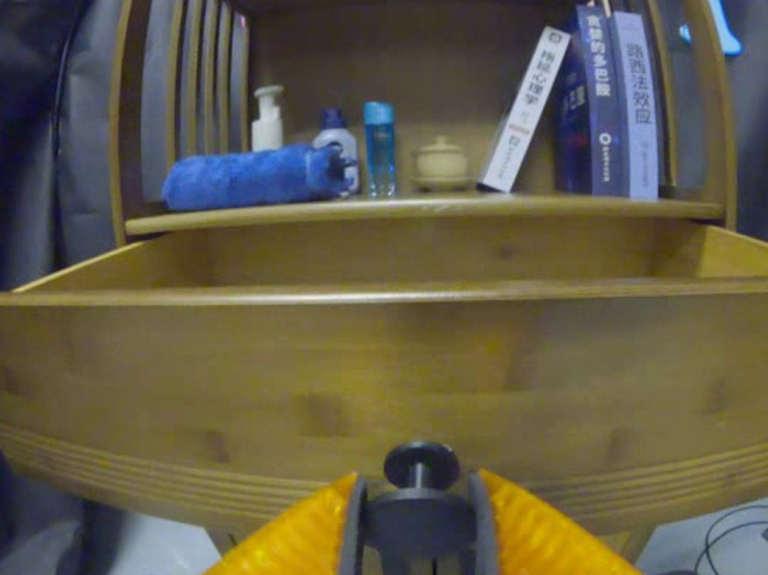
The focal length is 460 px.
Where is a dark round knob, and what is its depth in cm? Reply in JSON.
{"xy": [418, 464], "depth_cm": 15.5}
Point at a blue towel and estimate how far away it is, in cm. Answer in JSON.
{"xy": [300, 172], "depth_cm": 39.3}
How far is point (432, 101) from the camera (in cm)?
63.6
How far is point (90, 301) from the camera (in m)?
0.148
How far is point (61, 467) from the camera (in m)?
0.173
